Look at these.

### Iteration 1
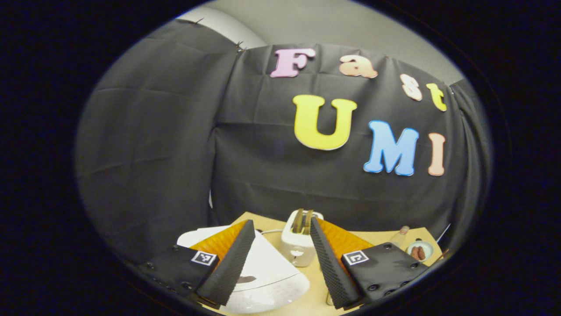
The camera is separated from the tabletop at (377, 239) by 54.5 cm.

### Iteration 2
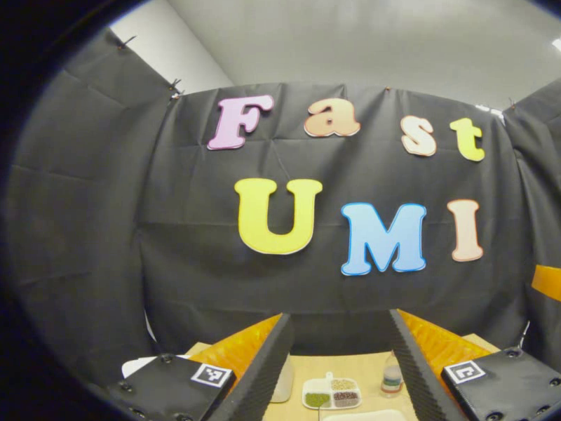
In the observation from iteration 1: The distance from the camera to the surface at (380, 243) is 49.8 cm.
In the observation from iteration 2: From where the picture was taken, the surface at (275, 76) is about 220.1 cm away.
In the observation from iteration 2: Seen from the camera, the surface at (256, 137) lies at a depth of 94.8 cm.
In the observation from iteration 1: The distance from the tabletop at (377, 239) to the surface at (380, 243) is 4.8 cm.
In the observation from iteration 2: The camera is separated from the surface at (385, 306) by 74.2 cm.
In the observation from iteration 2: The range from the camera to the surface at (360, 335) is 74.4 cm.
